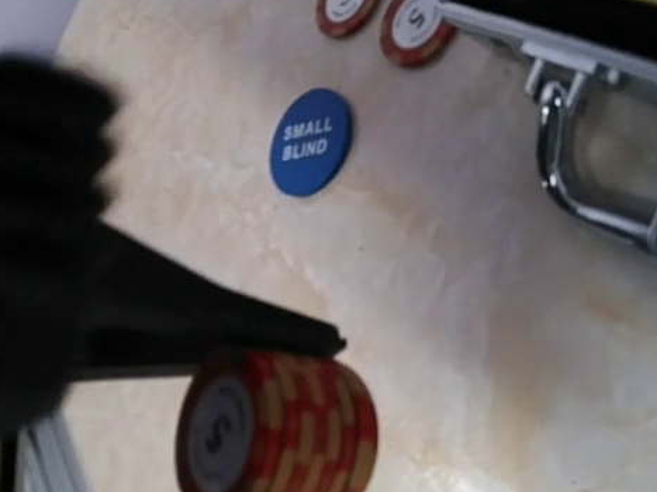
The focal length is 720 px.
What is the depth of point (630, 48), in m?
0.161
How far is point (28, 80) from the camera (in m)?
0.060
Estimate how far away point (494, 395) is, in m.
0.211
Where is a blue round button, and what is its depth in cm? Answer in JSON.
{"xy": [313, 139], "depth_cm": 30.0}
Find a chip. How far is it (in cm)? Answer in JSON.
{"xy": [415, 34], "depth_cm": 26.3}
